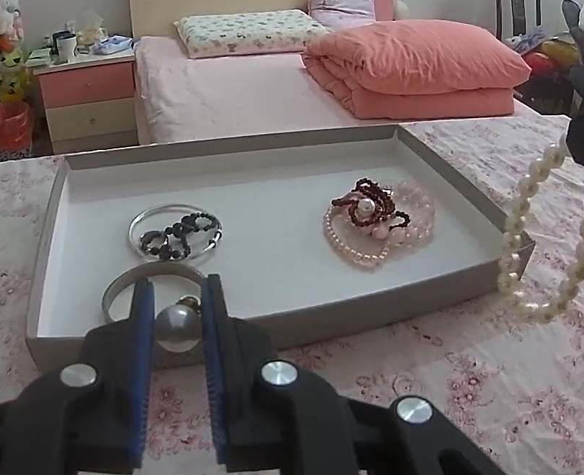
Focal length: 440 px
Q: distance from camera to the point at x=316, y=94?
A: 145.2 cm.
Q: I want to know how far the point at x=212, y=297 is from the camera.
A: 11.1 cm.
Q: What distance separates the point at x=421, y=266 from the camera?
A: 31.3 cm.
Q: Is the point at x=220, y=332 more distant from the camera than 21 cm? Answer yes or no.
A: No.
